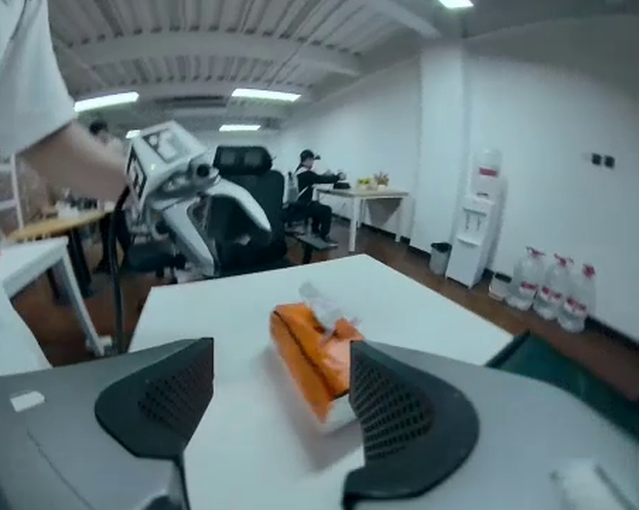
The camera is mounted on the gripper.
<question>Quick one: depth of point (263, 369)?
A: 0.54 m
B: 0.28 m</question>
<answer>B</answer>
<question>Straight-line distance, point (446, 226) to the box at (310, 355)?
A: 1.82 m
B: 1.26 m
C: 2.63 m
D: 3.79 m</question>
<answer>C</answer>
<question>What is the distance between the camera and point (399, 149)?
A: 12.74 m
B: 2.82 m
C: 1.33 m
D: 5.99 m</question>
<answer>B</answer>
